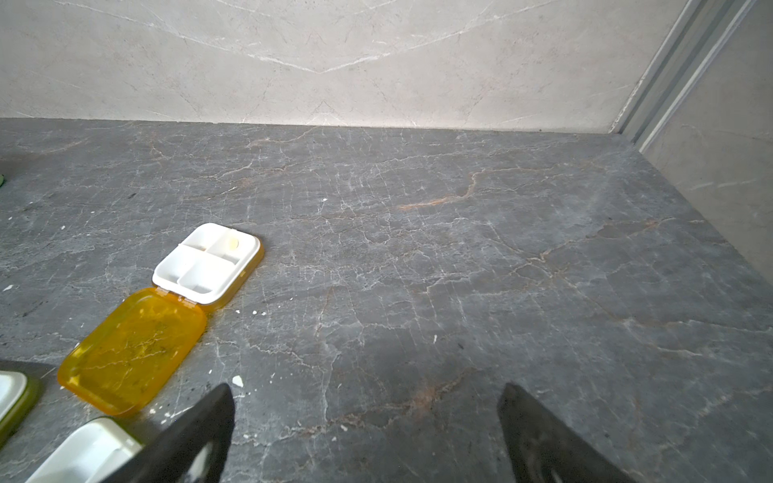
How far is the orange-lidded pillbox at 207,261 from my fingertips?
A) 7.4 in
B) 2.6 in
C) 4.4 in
A) 7.4 in
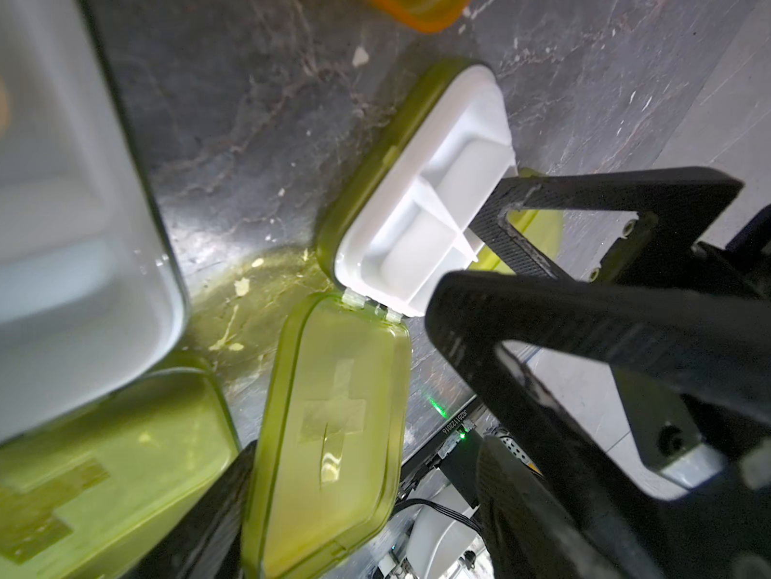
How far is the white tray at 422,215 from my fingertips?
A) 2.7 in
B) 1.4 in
A) 2.7 in
